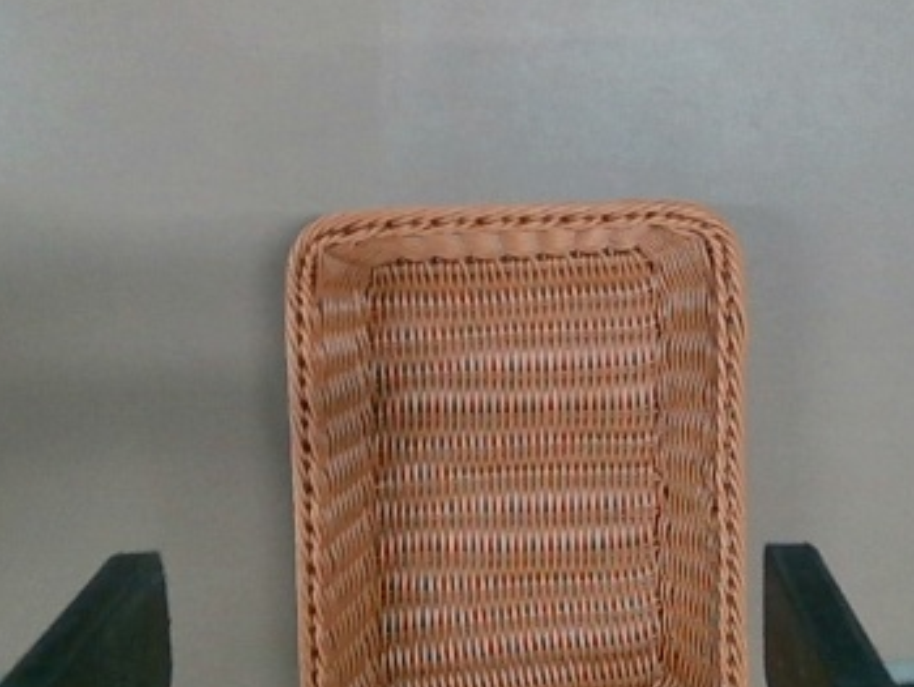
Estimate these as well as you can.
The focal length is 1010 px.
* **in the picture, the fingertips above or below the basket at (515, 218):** below
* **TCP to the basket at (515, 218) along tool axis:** 37.5 centimetres
